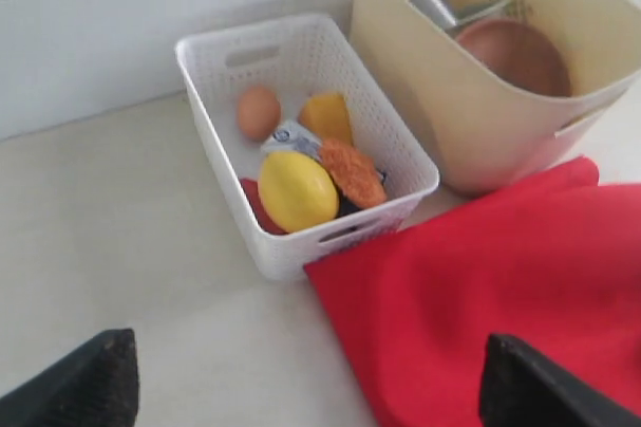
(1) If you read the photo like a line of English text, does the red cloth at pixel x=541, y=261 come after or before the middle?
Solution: after
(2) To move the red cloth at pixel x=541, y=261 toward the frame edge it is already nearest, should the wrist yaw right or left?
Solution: left
